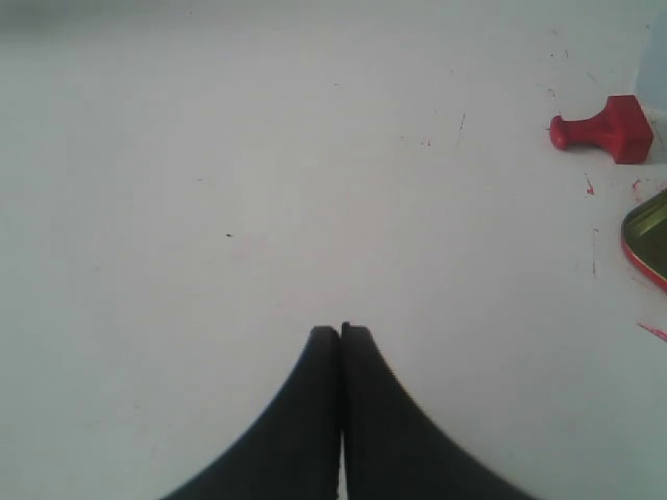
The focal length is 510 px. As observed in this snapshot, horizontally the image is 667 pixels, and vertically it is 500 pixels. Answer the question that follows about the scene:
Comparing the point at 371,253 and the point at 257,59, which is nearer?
the point at 371,253

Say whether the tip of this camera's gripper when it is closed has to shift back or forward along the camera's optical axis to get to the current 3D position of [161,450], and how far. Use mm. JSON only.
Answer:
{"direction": "forward", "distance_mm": 87}

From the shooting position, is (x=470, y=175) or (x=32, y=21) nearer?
(x=470, y=175)

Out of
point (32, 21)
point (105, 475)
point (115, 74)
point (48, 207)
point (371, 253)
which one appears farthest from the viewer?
point (32, 21)

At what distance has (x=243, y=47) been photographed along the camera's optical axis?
0.416 meters

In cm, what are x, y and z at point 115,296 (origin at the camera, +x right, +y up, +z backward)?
(-10.8, -3.5, -25.7)

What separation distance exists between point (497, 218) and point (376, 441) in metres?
0.235

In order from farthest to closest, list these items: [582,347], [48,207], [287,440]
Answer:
[48,207] → [582,347] → [287,440]

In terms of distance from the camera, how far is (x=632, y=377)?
8.81 inches

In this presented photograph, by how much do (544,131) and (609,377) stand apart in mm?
170

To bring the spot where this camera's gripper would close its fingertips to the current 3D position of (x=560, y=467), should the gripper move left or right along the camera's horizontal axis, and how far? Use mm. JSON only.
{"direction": "right", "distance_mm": 86}

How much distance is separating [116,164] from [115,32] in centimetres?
17.2

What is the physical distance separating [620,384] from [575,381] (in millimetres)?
18

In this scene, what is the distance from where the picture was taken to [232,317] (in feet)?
0.811

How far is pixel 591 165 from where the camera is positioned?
12.36 inches

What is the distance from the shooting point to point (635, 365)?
228 millimetres

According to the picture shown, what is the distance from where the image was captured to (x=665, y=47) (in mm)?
395

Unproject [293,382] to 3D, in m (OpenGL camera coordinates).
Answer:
(-0.007, -0.027, -0.090)

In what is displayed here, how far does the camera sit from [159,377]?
228mm

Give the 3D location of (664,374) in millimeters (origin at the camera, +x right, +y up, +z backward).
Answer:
(144, -64, -225)

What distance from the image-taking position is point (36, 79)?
0.387 m

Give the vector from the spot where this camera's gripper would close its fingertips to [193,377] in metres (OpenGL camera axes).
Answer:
(-0.063, -0.035, -0.108)

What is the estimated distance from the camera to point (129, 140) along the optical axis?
0.338 metres

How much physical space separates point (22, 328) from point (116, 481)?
9.3 centimetres

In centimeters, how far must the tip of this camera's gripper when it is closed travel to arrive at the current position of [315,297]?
13.5
